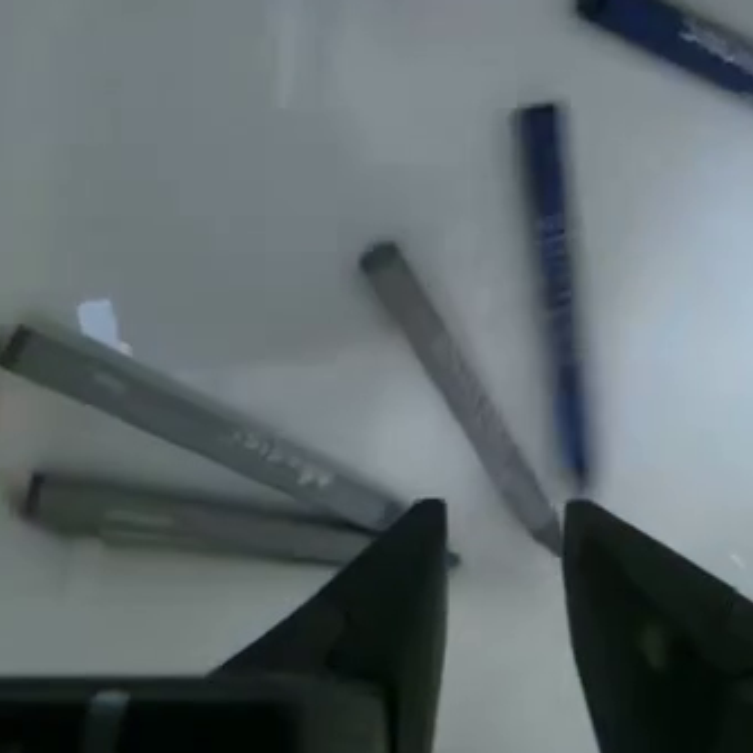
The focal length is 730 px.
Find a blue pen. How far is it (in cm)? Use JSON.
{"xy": [538, 120], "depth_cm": 13.1}
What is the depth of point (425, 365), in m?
0.144
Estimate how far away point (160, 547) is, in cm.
14.4
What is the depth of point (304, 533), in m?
0.148
